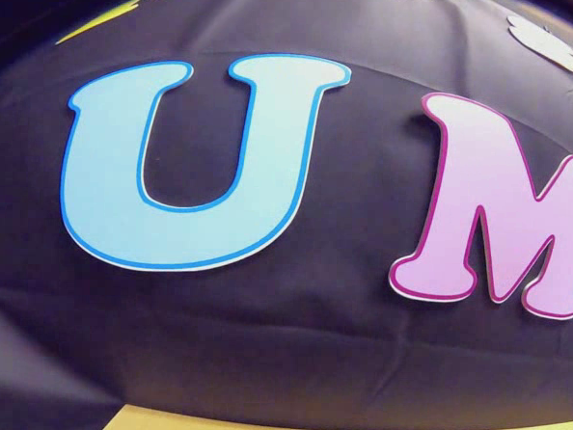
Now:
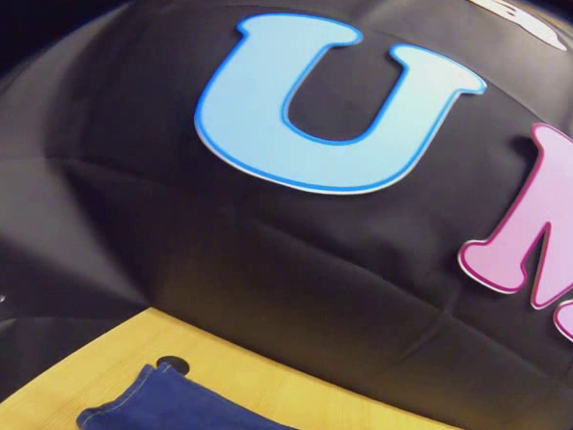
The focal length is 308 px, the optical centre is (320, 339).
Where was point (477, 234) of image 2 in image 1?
[404, 248]
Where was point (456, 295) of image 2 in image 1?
[405, 321]
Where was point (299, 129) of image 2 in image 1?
[165, 203]
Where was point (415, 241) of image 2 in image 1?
[336, 281]
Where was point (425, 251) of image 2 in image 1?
[352, 287]
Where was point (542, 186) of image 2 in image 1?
[458, 166]
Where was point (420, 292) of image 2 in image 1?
[365, 328]
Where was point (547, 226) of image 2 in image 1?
[479, 210]
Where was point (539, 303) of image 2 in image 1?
[501, 295]
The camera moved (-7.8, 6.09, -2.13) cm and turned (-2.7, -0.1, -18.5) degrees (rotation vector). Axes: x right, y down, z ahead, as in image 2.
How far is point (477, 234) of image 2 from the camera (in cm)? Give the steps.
Same point in image 1: (404, 248)
Lens distortion: too large to triangulate
Estimated depth ≈ 35.6 cm
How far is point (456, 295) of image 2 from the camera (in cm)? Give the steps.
Same point in image 1: (405, 321)
Lens distortion: too large to triangulate
Estimated depth ≈ 41.5 cm
